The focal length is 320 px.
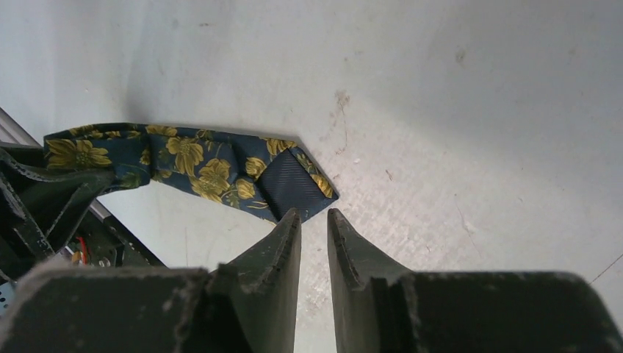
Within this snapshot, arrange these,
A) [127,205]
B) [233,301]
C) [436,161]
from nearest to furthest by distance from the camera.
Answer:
[233,301] → [436,161] → [127,205]

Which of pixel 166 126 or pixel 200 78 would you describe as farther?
pixel 166 126

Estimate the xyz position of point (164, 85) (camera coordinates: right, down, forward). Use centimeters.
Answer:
(-13.1, -7.9, 27.4)

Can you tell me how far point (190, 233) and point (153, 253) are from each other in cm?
8.2

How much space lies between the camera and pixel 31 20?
34.1cm

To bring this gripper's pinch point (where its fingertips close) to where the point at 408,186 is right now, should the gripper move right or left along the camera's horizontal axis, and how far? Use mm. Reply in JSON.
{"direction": "right", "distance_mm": 60}

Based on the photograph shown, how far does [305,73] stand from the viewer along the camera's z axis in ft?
0.685

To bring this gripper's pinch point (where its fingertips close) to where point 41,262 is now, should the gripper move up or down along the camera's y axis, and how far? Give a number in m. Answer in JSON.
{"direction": "down", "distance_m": 0.040}

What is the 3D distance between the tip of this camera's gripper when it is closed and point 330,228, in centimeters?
2.9

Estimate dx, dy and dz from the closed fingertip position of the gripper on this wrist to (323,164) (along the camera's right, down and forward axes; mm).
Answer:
(7, -27, 73)

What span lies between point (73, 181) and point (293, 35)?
19.1cm

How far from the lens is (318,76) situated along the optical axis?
8.08 inches

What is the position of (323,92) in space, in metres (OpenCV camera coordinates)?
(0.006, -0.055, 0.207)

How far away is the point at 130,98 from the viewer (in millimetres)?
300

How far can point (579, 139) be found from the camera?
5.98 inches

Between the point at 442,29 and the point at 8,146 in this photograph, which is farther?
the point at 8,146

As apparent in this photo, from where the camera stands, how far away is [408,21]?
0.564 feet

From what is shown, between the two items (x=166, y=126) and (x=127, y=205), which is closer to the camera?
(x=166, y=126)

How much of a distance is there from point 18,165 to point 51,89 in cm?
25.0

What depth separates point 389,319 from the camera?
0.037 meters

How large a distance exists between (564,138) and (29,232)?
307 mm

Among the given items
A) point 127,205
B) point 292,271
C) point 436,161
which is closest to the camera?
point 292,271

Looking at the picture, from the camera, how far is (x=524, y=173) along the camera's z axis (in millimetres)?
166

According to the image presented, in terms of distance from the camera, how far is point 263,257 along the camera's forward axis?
0.089 meters

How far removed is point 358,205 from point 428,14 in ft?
0.399

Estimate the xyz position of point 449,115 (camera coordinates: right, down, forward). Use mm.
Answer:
(76, -34, 175)

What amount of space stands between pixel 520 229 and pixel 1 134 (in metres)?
0.645
